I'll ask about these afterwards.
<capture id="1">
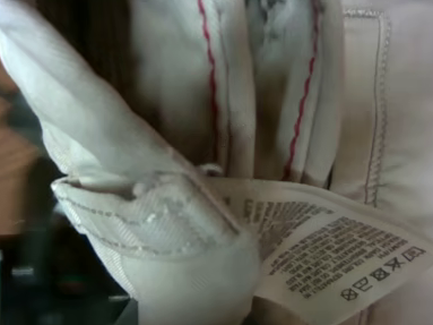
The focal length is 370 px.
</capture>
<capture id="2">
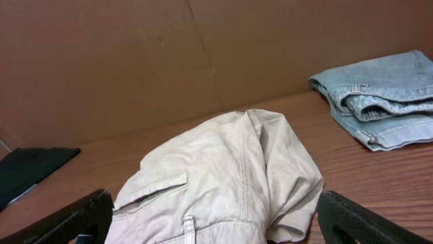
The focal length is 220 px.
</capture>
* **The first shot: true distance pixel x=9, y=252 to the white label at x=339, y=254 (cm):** 13.9
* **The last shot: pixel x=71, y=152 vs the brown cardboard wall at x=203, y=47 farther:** pixel x=71, y=152
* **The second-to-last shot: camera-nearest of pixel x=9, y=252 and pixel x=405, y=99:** pixel x=9, y=252
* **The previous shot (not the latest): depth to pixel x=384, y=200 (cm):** 22.6
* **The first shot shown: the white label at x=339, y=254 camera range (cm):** 14.1
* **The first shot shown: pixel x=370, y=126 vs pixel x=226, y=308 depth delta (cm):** 15.4
